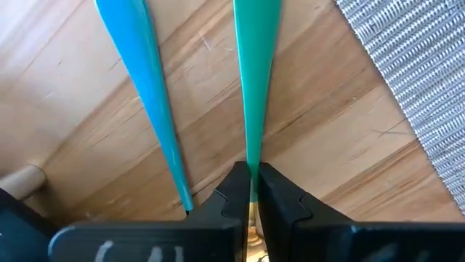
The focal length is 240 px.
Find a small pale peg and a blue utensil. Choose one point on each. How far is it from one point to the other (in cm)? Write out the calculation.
Small pale peg: pixel (22, 180), depth ≈ 11.5 cm
Blue utensil: pixel (142, 94), depth ≈ 10.5 cm
Difference across the image ≈ 7.6 cm
Depth difference = 11.5 − 10.5 = 1.0 cm
Distance = √(difference across the image² + depth difference²) = √(7.6² + 1.0²) = 7.7 cm
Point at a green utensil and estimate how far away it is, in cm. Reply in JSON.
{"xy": [254, 80], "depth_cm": 10.3}
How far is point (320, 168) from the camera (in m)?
0.119
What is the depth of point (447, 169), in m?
0.119
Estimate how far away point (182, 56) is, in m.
0.102
